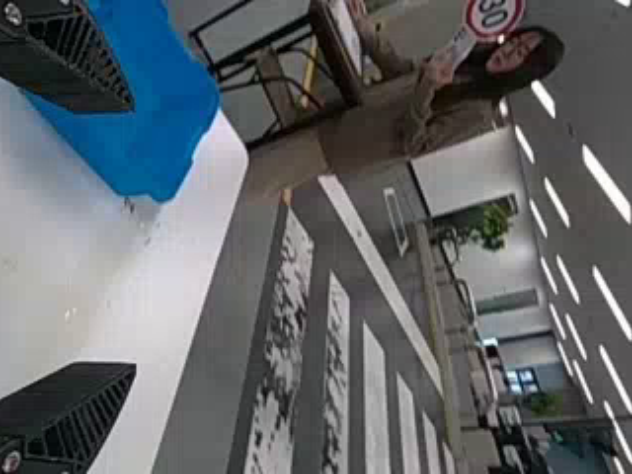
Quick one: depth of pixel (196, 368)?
1.74 meters

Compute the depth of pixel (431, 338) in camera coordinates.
7.09 meters

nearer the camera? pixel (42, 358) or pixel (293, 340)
Pixel (42, 358)

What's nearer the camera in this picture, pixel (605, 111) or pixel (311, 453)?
Pixel (311, 453)

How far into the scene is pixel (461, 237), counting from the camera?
9.59 meters

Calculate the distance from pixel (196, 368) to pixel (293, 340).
0.93 meters

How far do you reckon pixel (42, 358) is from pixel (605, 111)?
5.60 meters

